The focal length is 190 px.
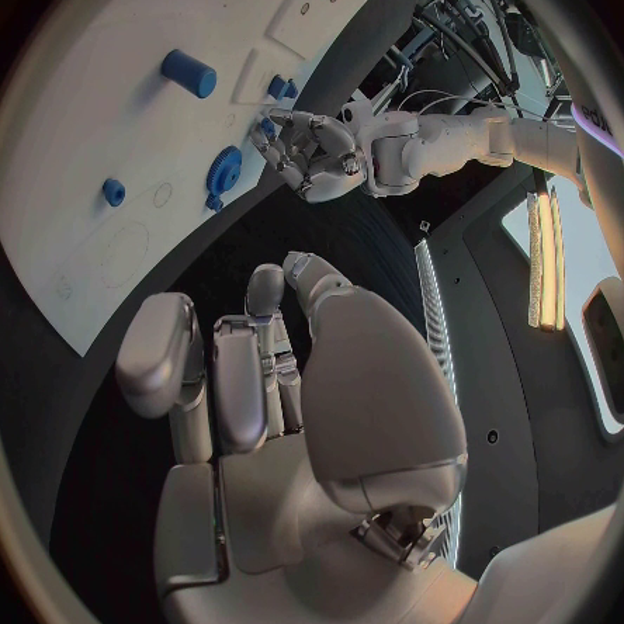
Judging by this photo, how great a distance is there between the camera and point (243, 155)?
24.6cm

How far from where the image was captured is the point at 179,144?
12.6 cm

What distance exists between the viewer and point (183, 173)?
160mm

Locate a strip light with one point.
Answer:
(550, 259)

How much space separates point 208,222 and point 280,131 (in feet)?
0.594

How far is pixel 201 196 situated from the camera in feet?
0.714

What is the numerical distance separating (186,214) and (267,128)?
0.146 m

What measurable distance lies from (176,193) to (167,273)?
0.131 metres

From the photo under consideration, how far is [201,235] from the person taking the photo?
290mm

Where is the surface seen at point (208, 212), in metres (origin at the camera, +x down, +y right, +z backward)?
(-0.127, -0.164, -0.260)

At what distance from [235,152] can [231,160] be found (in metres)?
0.011

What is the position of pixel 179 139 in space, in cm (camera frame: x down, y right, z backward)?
(-12.8, -12.2, -12.2)

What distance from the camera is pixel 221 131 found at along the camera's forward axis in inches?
6.62

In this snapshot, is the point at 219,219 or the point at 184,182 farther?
the point at 219,219

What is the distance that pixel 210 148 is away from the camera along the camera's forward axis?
6.77 inches

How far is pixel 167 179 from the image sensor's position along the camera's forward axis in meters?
0.143
